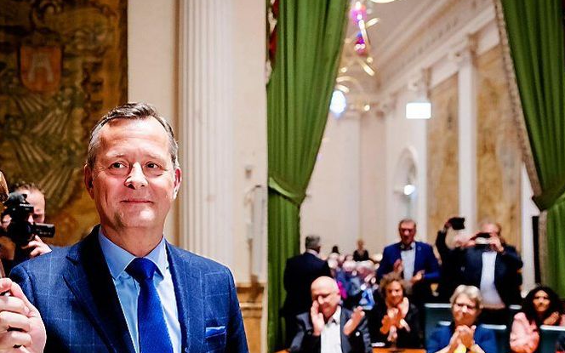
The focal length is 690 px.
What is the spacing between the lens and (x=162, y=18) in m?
7.11

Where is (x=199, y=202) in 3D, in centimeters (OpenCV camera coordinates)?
(-82, 25, 681)

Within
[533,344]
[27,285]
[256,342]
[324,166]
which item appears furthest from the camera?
[324,166]

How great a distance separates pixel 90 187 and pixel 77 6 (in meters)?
6.00

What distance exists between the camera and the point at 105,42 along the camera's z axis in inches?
277

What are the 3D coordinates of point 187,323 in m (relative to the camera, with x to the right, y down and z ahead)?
(-0.20, 0.32, 1.47)

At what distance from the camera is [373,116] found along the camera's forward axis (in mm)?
20654

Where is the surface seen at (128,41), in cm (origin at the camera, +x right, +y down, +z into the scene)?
(-156, -137, 708)

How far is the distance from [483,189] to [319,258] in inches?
244

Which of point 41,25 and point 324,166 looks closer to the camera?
point 41,25

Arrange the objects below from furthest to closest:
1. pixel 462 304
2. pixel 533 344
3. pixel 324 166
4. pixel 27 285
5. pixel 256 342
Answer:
pixel 324 166 → pixel 256 342 → pixel 533 344 → pixel 462 304 → pixel 27 285

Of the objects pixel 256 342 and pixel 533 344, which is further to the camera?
pixel 256 342

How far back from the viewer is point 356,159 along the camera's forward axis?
20.7 m

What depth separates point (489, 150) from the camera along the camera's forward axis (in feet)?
37.9

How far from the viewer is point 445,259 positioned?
21.8 ft

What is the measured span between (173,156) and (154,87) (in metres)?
5.72

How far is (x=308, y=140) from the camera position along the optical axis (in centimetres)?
735

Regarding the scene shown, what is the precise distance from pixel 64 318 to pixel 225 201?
5.54 metres

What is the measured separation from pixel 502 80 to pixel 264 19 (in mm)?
5274

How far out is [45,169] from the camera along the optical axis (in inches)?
271

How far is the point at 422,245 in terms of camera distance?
721 cm

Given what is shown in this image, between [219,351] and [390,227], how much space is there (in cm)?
1842
